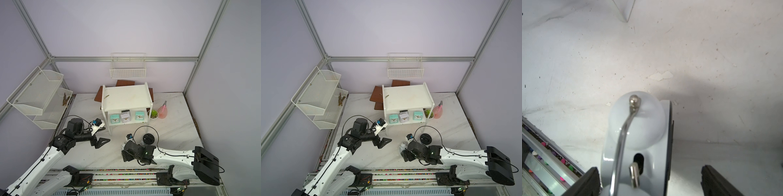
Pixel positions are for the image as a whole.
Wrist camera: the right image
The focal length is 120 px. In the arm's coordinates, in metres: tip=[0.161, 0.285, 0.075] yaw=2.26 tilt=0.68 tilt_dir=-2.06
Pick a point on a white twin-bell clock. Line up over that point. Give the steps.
White twin-bell clock: pixel (637, 120)
Spot straight below the gripper: (650, 172)
Error right in the picture ~ 0.004 m
Error up in the picture ~ 0.038 m
Picture right, in the arm's axes = (cos(yaw), sin(yaw)) = (cos(2.26), sin(2.26)) = (-0.636, 0.772)
Picture up, in the arm's axes = (-sin(yaw), cos(yaw)) = (-0.772, -0.636)
Move = error right * picture right + error up * picture up = 0.004 * (-0.636, 0.772) + 0.038 * (-0.772, -0.636) = (-0.032, -0.021) m
New position = tip + move = (0.161, 0.285) + (-0.032, -0.021) = (0.129, 0.264) m
Length of the move = sqrt((-0.032)**2 + (-0.021)**2) = 0.038 m
Lined up before moving (within 0.02 m)? 0.038 >= 0.02, so no
